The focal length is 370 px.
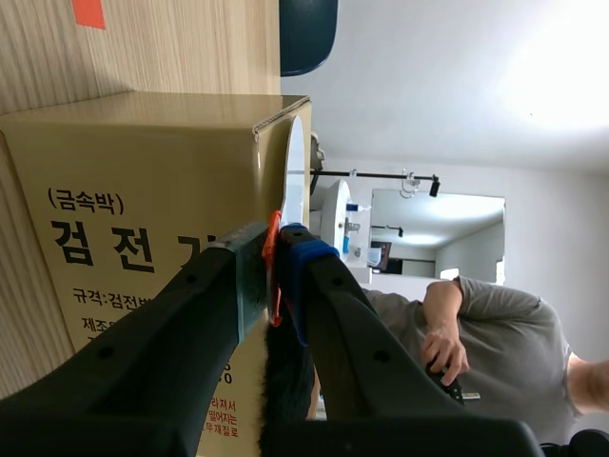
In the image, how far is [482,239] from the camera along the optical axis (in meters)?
2.599

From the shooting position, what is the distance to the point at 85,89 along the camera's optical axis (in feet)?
0.588

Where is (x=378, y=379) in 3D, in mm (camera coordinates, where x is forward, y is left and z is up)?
(62, -11, -25)

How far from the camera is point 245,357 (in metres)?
0.159

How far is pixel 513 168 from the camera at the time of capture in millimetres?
2440

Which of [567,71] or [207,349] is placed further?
[567,71]

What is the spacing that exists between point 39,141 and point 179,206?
0.190 feet

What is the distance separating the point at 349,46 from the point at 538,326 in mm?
1208

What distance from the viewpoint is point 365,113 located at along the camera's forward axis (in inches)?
78.50

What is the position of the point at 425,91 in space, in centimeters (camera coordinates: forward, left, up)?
(174.4, -54.5, 63.3)

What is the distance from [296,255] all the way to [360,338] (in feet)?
0.118

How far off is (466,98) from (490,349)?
4.202 ft

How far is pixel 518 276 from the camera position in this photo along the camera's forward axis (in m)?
2.359

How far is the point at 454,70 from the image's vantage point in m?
1.577

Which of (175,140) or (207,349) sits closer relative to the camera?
(207,349)

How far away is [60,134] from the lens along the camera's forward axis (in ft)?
0.435

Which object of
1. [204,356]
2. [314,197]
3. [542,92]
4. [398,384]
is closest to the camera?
[398,384]

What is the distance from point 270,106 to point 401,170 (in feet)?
8.190

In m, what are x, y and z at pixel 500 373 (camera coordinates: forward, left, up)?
(0.906, -0.470, -0.363)

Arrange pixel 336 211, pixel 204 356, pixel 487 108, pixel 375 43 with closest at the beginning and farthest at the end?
pixel 204 356, pixel 375 43, pixel 487 108, pixel 336 211

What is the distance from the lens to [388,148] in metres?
2.372

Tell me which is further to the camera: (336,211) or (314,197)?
(314,197)

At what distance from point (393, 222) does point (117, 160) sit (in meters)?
2.840
